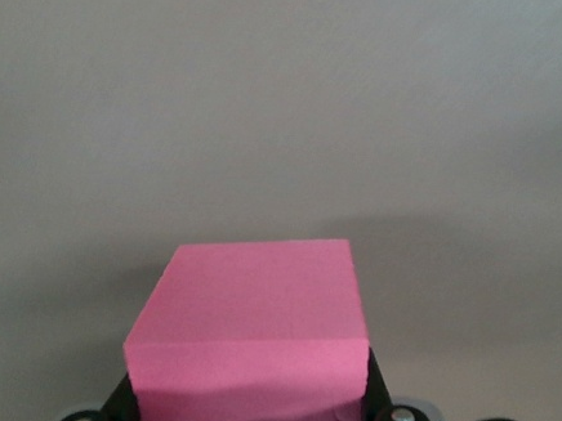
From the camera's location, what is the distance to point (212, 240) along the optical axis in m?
0.268

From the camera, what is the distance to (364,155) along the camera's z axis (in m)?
0.253

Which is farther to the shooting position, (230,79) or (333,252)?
(230,79)

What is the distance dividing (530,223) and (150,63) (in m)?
0.211

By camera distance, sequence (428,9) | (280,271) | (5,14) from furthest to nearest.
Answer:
(5,14), (428,9), (280,271)

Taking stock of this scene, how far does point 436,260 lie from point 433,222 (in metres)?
0.020

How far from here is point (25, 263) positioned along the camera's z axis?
0.280 m

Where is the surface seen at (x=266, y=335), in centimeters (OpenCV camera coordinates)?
(-0.3, 3.0, 12.0)

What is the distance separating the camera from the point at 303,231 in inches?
10.32

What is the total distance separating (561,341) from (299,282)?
0.185m

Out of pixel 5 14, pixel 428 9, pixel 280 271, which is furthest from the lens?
pixel 5 14

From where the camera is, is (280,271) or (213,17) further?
(213,17)

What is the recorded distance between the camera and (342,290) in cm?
14.0

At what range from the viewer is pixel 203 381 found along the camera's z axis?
12.2 centimetres

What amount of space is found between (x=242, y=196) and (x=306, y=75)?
2.77 inches

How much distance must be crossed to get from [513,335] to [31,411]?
0.895 ft

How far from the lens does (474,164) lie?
0.813ft

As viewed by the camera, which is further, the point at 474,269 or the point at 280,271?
the point at 474,269

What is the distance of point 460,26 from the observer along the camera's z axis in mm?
237

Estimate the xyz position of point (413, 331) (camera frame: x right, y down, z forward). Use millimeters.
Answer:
(70, 64, 264)

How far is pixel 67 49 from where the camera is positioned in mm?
259

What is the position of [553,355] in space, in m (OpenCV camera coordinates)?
(0.142, 0.076, 0.259)

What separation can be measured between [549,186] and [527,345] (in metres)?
0.084
